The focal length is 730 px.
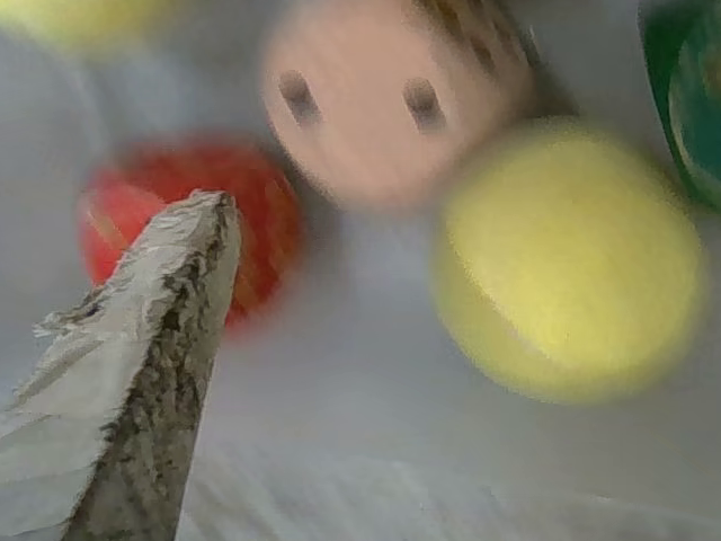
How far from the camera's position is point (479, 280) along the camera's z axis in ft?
0.562

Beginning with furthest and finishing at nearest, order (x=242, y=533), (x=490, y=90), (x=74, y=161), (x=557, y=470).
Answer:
(x=242, y=533), (x=74, y=161), (x=557, y=470), (x=490, y=90)

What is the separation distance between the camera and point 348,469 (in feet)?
0.974

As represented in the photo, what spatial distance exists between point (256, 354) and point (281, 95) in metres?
0.140

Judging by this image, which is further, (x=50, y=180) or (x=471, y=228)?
(x=50, y=180)

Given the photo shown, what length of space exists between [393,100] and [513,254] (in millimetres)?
45

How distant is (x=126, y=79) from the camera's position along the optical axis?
0.859 ft

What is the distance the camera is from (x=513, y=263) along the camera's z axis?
163 millimetres

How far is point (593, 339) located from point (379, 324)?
0.111m

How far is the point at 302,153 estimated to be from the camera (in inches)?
7.07

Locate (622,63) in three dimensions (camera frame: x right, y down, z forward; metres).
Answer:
(0.067, -0.053, 0.180)

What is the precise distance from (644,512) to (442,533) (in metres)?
0.083

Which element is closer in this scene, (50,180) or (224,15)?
(224,15)

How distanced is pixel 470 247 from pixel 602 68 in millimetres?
61

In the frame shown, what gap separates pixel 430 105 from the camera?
162 mm

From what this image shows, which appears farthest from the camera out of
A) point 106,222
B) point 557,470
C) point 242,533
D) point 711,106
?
point 242,533

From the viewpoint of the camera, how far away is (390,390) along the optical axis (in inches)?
10.69

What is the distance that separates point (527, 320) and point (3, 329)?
0.911 ft

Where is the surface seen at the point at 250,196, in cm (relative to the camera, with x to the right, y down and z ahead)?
(-3.1, -2.1, 20.9)

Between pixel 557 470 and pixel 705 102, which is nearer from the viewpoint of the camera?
pixel 705 102

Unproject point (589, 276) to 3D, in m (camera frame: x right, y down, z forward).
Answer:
(0.050, 0.001, 0.153)

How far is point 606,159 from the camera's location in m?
0.153

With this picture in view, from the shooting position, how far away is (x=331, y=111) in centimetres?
17.3
